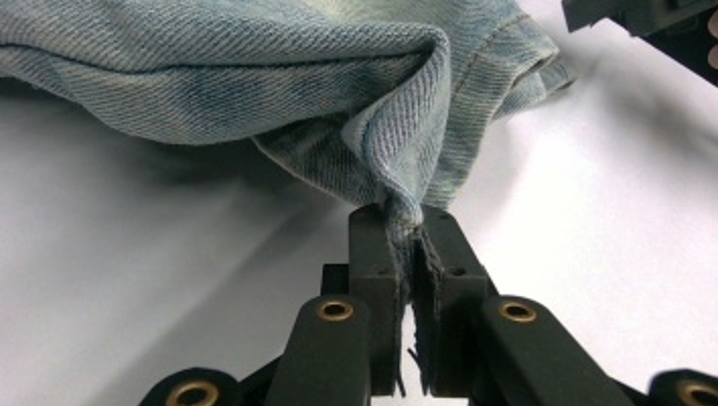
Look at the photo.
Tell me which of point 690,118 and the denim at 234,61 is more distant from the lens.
Point 690,118 is more distant.
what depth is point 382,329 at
Around 79mm.
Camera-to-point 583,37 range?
I'd estimate 374mm.
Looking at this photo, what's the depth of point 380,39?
The depth is 102mm.
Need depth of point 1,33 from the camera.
Approximately 105mm.
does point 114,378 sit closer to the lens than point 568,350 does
no
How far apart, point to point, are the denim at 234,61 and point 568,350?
About 88mm.
